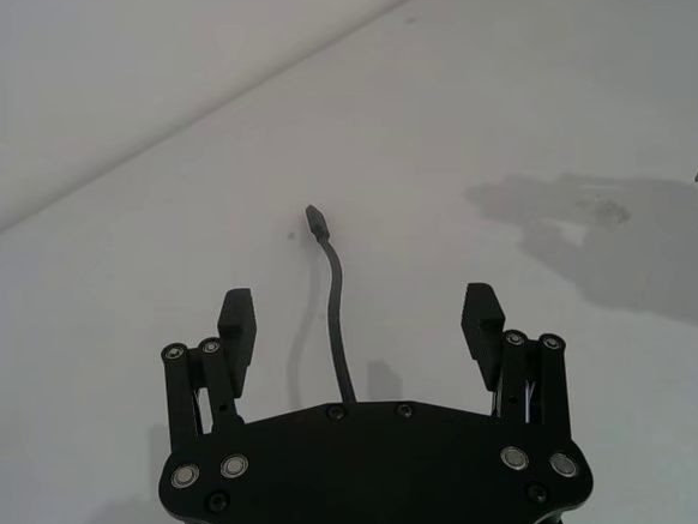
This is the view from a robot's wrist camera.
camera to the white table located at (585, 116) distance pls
The camera is 38.5 centimetres from the white table located at (585, 116).
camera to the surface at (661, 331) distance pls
The camera is 26.2 centimetres from the surface at (661, 331).
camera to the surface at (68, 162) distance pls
The camera is 39.4 centimetres from the surface at (68, 162).
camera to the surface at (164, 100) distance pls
The camera is 43.1 centimetres from the surface at (164, 100).
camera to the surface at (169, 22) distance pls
The camera is 40.3 centimetres from the surface at (169, 22).
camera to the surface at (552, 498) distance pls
The camera is 8.9 centimetres from the surface at (552, 498).
